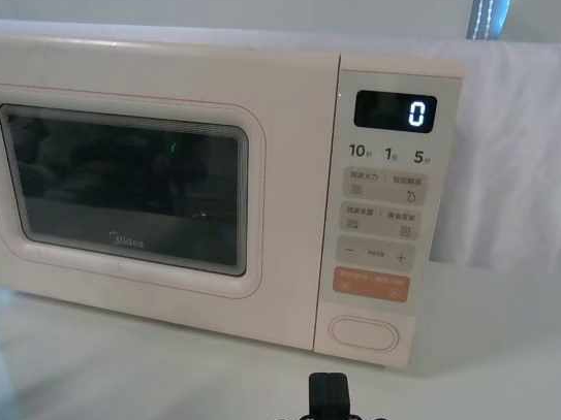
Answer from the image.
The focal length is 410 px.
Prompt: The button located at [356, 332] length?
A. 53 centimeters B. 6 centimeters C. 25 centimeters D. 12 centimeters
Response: B. 6 centimeters

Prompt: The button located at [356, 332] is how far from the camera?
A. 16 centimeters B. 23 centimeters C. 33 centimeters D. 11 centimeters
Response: C. 33 centimeters

